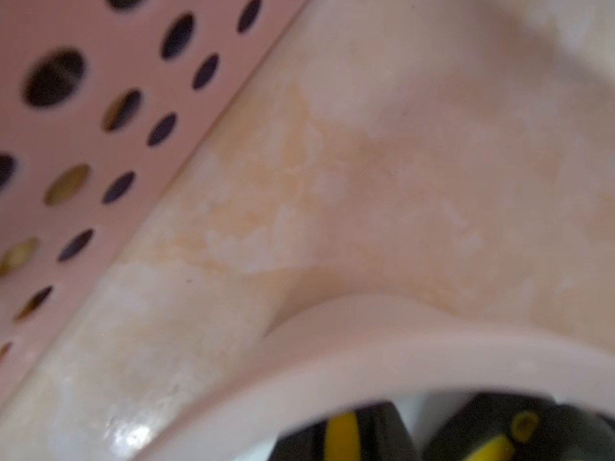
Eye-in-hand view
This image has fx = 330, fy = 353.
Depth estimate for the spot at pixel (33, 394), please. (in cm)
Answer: about 10.2 cm
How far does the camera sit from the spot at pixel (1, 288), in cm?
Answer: about 6.1 cm
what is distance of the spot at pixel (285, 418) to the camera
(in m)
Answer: about 0.079 m
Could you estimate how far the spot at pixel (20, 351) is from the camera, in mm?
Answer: about 84 mm
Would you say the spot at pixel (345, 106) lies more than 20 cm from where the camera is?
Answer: nope
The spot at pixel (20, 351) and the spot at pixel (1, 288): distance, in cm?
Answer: about 3.3 cm
